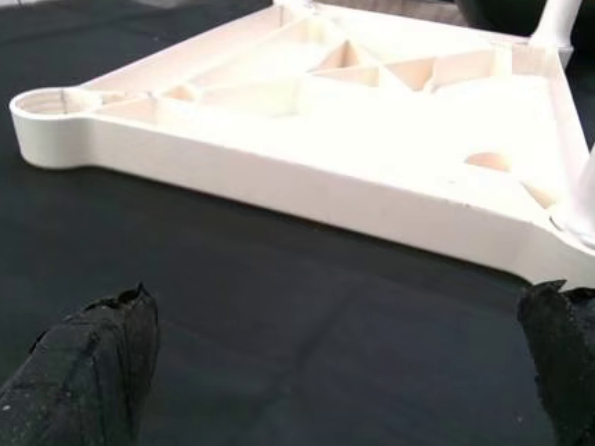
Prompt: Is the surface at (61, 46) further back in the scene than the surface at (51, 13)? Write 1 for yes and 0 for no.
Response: 0

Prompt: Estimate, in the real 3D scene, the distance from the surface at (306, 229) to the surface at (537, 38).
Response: 46cm

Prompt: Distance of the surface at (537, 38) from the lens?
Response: 63cm

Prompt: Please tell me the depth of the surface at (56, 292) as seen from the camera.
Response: 25cm

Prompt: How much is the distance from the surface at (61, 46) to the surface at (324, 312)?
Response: 48cm

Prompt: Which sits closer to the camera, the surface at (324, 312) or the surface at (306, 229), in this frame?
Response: the surface at (324, 312)

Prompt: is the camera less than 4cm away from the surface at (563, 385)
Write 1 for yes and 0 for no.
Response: 0

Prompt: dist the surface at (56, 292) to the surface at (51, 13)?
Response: 58cm

